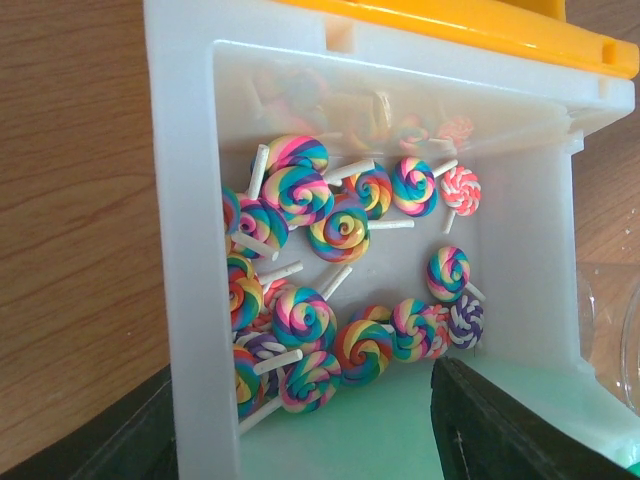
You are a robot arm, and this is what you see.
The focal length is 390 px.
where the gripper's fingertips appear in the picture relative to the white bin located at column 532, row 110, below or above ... Below.
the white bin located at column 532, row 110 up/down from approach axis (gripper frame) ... Up by 58 millimetres.
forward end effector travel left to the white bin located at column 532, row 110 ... 51 millimetres.
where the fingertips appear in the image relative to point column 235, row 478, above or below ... Above.
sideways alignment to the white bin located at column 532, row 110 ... Right by 64 millimetres.
